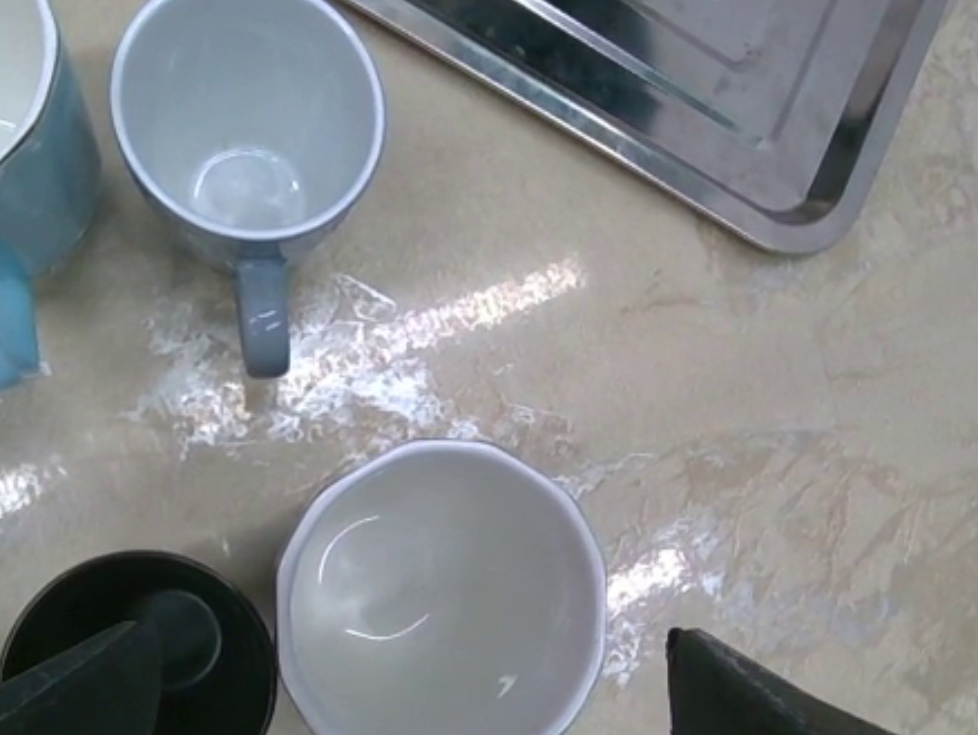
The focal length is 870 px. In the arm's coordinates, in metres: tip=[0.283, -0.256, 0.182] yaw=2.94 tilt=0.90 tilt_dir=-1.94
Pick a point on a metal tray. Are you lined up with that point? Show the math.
Metal tray: pixel (744, 81)
Where the gripper would land, going straight down: (333, 588)
Offset right in the image ≈ 0.163 m
Offset up in the image ≈ 0.203 m
Image right, in the arm's axes = (cos(yaw), sin(yaw)) = (cos(2.94), sin(2.94)) = (-0.980, 0.200)
Image up, in the arm's axes = (-sin(yaw), cos(yaw)) = (-0.200, -0.980)
Move = offset right × image right + offset up × image up = 0.163 × (-0.980, 0.200) + 0.203 × (-0.200, -0.980) = (-0.200, -0.166) m
Target = tip + move = (0.283, -0.256) + (-0.200, -0.166) = (0.083, -0.422) m
Length of the move = √((-0.200)² + (-0.166)²) = 0.260 m
Lined up (within 0.02 m)? 0.260 ≥ 0.02, so no
